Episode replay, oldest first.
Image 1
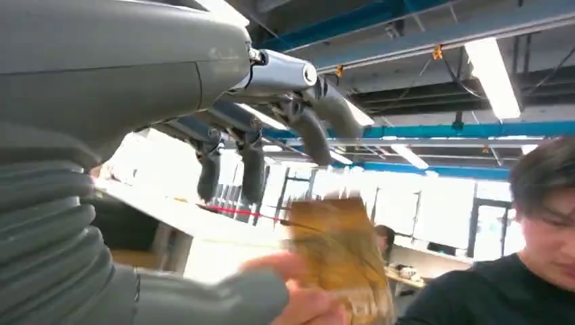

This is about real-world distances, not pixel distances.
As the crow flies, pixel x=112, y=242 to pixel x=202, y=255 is 0.483m.
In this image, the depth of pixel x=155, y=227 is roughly 0.807m.
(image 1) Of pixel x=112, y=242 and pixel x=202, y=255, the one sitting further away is pixel x=112, y=242.
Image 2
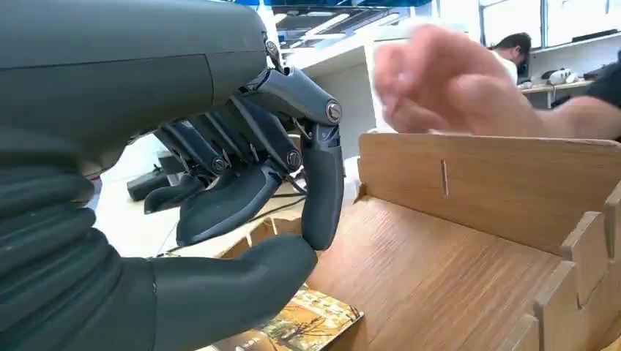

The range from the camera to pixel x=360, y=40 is 0.395m.
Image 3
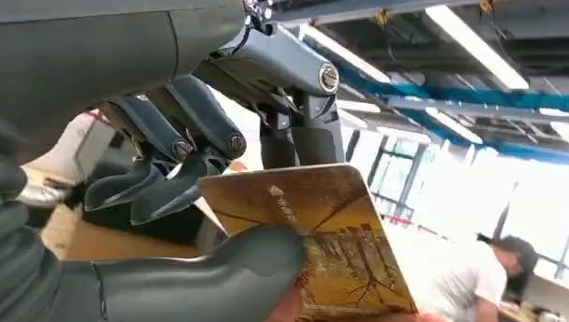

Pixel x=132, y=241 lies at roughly 0.779m from the camera.
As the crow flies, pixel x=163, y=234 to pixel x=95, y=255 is 0.124m.
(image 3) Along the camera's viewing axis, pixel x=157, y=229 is 0.793m out.
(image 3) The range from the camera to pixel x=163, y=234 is 0.798m.
